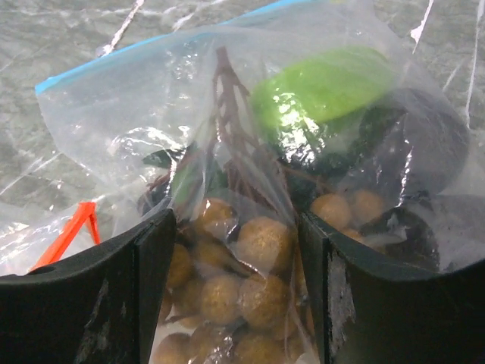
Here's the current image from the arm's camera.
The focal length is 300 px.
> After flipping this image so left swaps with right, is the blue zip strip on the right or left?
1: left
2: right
2: right
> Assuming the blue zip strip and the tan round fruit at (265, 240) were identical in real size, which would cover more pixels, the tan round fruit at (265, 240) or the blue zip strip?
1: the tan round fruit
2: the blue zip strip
1: the tan round fruit
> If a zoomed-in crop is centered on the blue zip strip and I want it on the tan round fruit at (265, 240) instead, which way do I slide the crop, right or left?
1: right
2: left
1: right
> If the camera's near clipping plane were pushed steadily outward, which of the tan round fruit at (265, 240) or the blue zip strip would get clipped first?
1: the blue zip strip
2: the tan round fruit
2: the tan round fruit
